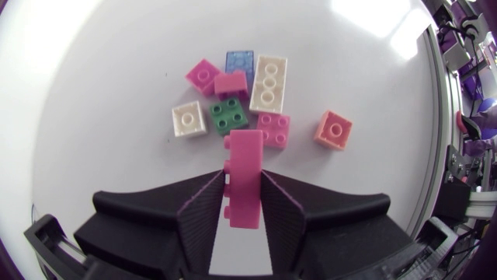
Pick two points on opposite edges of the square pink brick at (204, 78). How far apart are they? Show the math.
Actual size ≈ 3.2 cm
Opposite edges: (195, 88), (216, 67)
Apparent size = √((216 - 195)² + (88 - 67)²) = 30 px
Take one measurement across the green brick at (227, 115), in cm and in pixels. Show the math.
Actual size ≈ 3.1 cm
Opposite edges: (213, 122), (243, 109)
Apparent size = √((243 - 213)² + (122 - 109)²) = 33 px
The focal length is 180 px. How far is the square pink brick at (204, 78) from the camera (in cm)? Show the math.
Distance from the camera = focal length × actual size / apparent size = 180 × 3.2 / 30 = 19.2 cm
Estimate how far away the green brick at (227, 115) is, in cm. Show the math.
Distance from the camera = focal length × actual size / apparent size = 180 × 3.1 / 33 = 16.9 cm
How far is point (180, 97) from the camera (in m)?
0.21
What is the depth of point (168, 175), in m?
0.19
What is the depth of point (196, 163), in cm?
18.7
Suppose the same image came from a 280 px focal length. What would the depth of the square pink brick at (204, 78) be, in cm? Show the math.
Distance from the camera = focal length × actual size / apparent size = 280 × 3.2 / 30 = 29.9 cm
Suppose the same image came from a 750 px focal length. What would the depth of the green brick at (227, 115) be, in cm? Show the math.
Distance from the camera = focal length × actual size / apparent size = 750 × 3.1 / 33 = 70.5 cm
